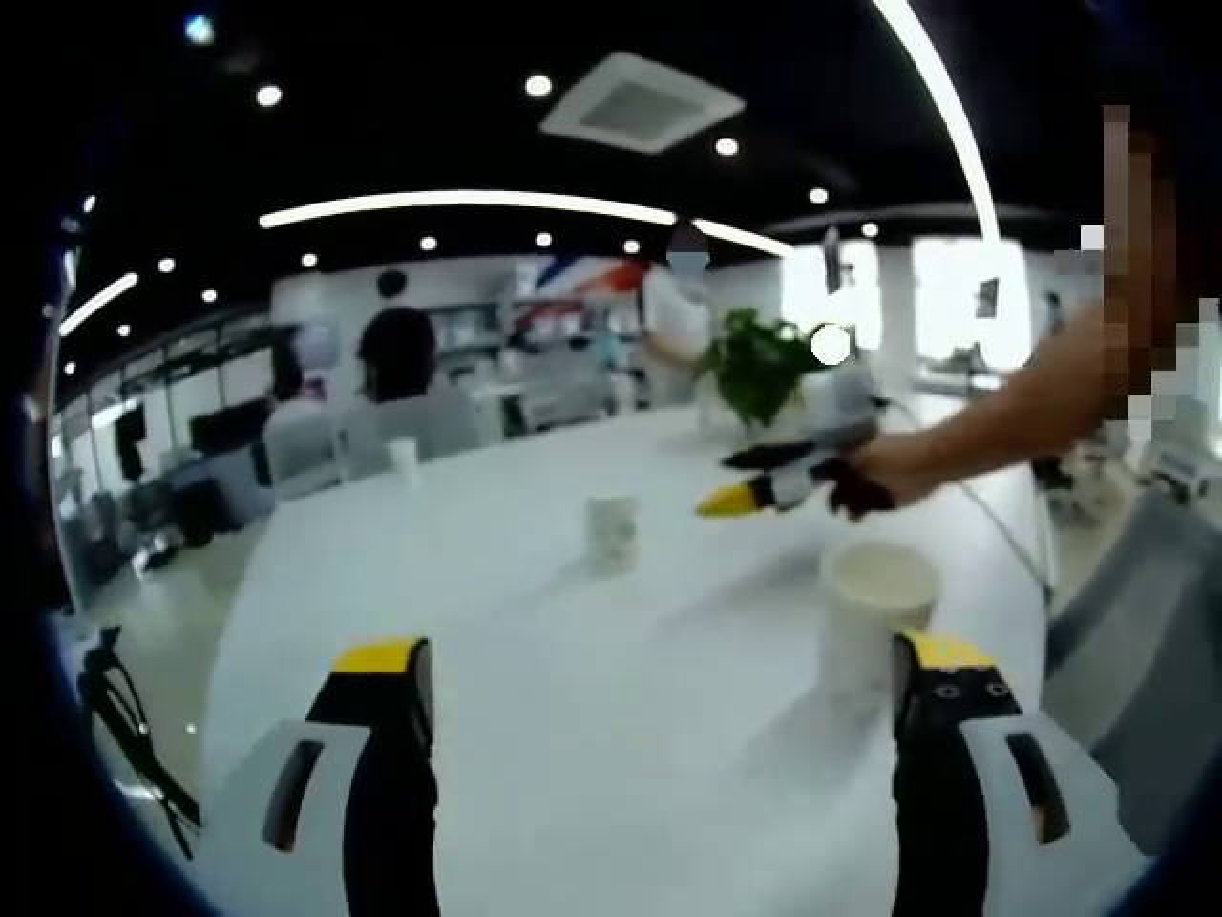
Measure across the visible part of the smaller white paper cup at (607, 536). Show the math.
Actual size ≈ 5.0 cm
Edge pixels: (587, 536), (634, 536)
Size in pixels = 634 - 587 = 47 px
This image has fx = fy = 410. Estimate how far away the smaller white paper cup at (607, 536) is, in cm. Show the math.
Depth = focal length * actual size / size in pixels = 410 * 5.0 / 47 = 43.6 cm
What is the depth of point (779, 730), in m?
0.22
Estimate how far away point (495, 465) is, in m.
0.90
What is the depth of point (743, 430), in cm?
99.4
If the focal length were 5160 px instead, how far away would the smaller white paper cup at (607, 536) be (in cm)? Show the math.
Depth = focal length * actual size / size in pixels = 5160 * 5.0 / 47 = 548.9 cm
